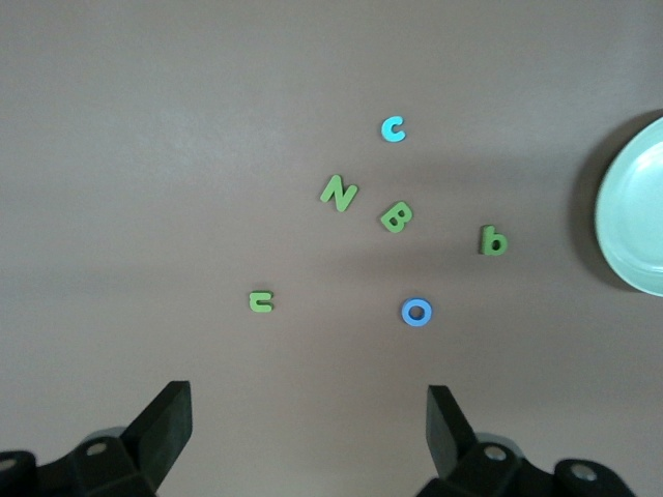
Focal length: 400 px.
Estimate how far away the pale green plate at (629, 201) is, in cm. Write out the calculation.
Actual span ≈ 14.7 cm
Edges: (629, 142), (629, 283)
Span in pixels = 283 - 142 = 141 px
Distance from the camera = focal length × actual span / span in pixels = 400 × 14.7 / 141 = 41.7 cm
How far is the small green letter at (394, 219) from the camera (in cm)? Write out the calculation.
Actual span ≈ 3.3 cm
Edges: (386, 228), (408, 206)
Span in pixels = √((408 - 386)² + (228 - 206)²) = 31 px
Distance from the camera = focal length × actual span / span in pixels = 400 × 3.3 / 31 = 42.6 cm
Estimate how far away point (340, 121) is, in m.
0.414
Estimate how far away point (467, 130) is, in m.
0.415
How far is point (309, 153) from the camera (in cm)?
42.2
